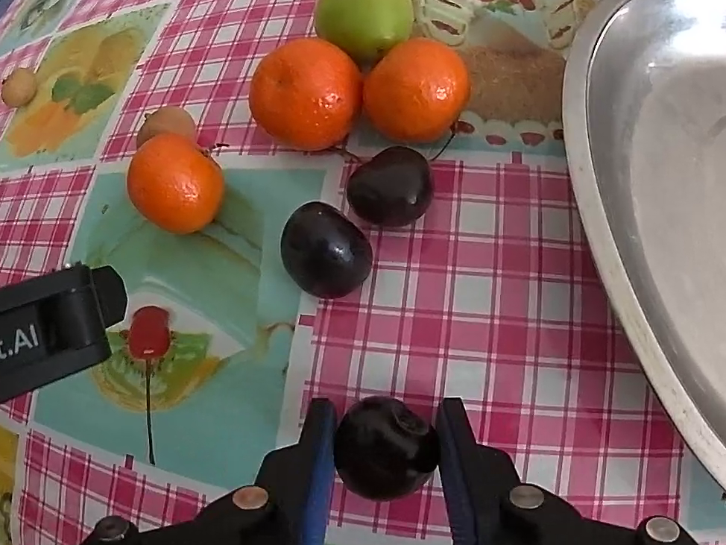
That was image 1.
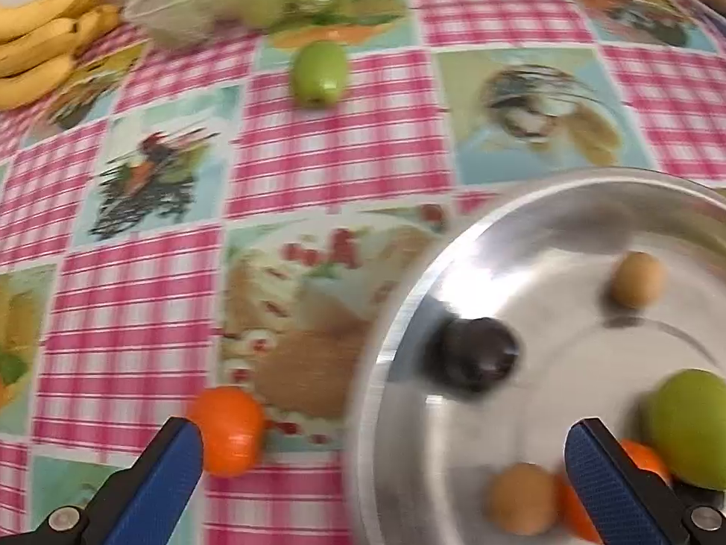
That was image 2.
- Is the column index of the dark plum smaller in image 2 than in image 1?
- no
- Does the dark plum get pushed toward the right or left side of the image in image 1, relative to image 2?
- left
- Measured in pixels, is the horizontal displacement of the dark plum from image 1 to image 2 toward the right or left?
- right
